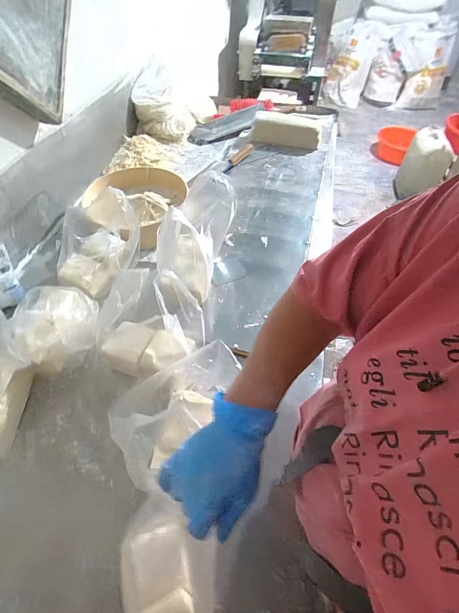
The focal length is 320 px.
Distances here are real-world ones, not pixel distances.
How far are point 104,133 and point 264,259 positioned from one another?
2.999 feet

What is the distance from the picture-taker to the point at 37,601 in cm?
43.8

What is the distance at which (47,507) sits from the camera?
1.635 feet

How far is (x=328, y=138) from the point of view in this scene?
4.522 ft

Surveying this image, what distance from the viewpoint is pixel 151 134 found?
52.54 inches

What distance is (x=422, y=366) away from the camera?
0.780 feet

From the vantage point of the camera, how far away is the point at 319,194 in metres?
1.095

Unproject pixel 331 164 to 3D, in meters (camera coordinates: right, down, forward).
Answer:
(0.384, -0.535, 1.198)

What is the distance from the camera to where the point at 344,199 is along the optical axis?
265.5cm

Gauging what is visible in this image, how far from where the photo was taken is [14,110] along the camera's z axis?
78.4cm

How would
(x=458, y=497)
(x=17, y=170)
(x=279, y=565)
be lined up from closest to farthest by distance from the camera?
(x=458, y=497)
(x=279, y=565)
(x=17, y=170)

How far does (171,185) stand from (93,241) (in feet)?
1.210

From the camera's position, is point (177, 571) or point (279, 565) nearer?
point (177, 571)

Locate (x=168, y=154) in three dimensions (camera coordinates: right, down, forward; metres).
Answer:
(-0.246, -0.610, 1.273)

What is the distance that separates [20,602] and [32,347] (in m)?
0.366

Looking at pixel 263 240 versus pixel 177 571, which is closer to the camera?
pixel 177 571

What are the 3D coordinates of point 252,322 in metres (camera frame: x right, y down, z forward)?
(0.052, 0.035, 0.706)

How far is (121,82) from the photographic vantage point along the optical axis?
3.984 ft

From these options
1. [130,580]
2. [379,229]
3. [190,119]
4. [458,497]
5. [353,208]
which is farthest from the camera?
[353,208]

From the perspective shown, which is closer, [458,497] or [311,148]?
[458,497]

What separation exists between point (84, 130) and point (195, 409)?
116.0 centimetres

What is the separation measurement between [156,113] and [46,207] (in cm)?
70.4

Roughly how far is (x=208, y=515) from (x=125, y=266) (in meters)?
0.622
